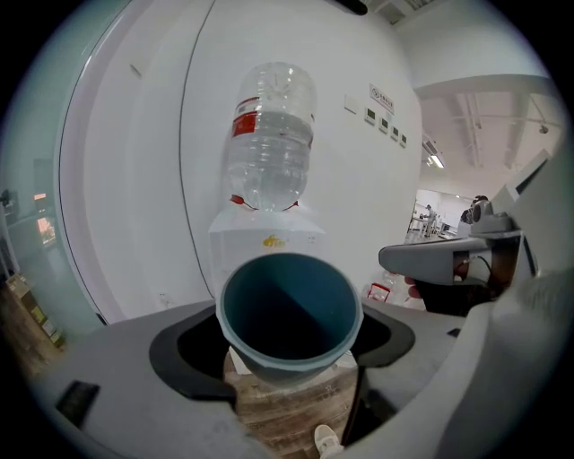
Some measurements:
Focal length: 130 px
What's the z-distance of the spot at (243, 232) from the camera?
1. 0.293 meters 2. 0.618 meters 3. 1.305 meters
1
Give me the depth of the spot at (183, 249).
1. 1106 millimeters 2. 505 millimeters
2
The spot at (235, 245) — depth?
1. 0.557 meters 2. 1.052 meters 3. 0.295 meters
3
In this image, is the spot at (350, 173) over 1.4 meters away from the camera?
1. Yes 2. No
2
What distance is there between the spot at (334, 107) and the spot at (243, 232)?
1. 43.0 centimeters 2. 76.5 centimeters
2
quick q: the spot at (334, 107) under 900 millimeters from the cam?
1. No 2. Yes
2
